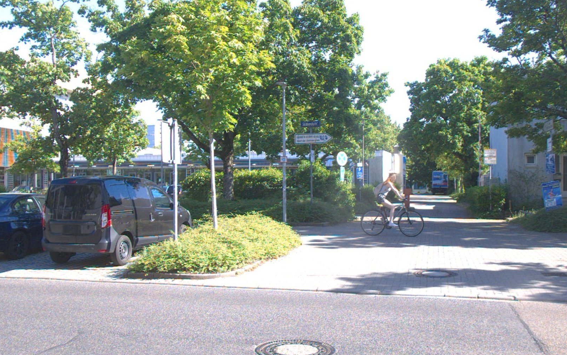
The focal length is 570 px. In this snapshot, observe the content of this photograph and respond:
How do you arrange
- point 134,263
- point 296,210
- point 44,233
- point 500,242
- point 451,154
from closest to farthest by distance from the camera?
point 134,263 → point 44,233 → point 500,242 → point 296,210 → point 451,154

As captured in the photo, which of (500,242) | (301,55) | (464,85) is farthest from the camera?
(464,85)

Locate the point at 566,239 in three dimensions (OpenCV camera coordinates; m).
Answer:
(7.41, 1.54, 14.86)

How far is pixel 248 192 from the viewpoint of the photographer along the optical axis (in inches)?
914

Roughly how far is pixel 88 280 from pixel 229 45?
16.1 ft

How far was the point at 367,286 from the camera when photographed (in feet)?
30.7

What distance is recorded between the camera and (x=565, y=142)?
22.6 meters

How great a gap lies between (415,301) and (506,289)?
1.87 m

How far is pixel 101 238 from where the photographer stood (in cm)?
1145

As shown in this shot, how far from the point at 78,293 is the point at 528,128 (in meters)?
19.3

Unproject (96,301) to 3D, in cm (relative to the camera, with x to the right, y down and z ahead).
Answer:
(-268, 169, 815)

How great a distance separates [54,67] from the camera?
23.3 m

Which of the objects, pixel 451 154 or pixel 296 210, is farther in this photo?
pixel 451 154

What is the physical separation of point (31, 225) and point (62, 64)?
39.6ft

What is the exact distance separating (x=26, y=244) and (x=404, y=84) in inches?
1742

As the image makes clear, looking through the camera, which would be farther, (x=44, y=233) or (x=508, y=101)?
(x=508, y=101)

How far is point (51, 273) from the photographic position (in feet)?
36.5

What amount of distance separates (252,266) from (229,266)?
24.2 inches

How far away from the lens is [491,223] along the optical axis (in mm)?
21204

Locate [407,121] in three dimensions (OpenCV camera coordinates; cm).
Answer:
(1148, -490, 5261)

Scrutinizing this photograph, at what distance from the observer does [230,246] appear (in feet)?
37.6

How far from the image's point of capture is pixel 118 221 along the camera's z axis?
11765 millimetres

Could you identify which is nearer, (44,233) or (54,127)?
(44,233)
